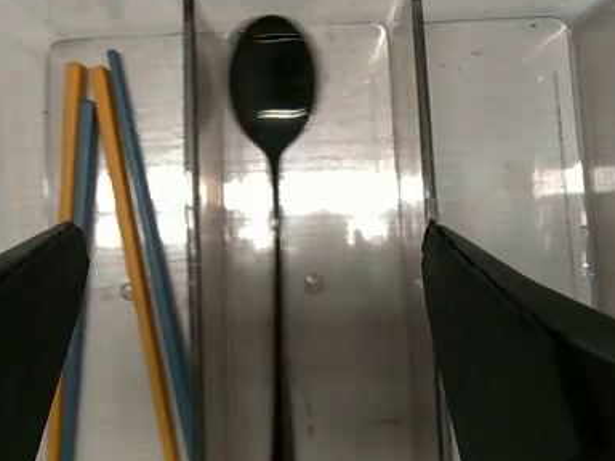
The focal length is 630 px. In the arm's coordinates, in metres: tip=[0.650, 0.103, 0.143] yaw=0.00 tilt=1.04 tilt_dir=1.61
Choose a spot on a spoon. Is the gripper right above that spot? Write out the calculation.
Spoon: pixel (273, 63)
Spot straight below the gripper: (283, 250)
Gap right in the image ≈ -0.004 m
Gap up in the image ≈ 0.077 m
Image right, in the arm's axes = (cos(yaw), sin(yaw)) = (cos(0.00), sin(0.00)) = (1.000, 0.000)
Image up, in the arm's axes = (-sin(yaw), cos(yaw)) = (0.000, 1.000)
Move = gap right × image right + gap up × image up = -0.004 × (1.000, 0.000) + 0.077 × (0.000, 1.000) = (-0.004, 0.077) m
Target = tip + move = (0.650, 0.103) + (-0.004, 0.077) = (0.646, 0.180) m
Distance to move = √((-0.004)² + 0.077²) = 0.077 m
Lined up (within 0.02 m)? 0.077 ≥ 0.02, so no
